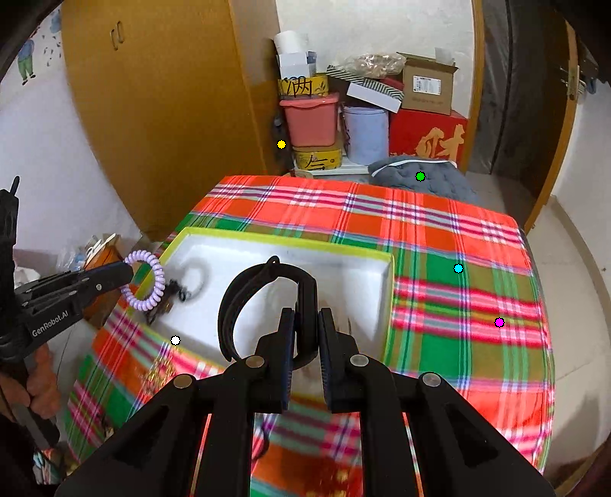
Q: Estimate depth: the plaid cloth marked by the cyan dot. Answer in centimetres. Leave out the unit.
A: 24.5
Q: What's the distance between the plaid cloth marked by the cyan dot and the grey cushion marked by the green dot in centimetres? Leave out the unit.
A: 62.1
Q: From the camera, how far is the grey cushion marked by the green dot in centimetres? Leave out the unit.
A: 73.7
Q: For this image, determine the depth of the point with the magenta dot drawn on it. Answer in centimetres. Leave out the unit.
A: 18.8
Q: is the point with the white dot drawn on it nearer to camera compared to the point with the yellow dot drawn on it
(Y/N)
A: Y
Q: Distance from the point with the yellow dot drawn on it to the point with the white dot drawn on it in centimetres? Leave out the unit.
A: 80.6
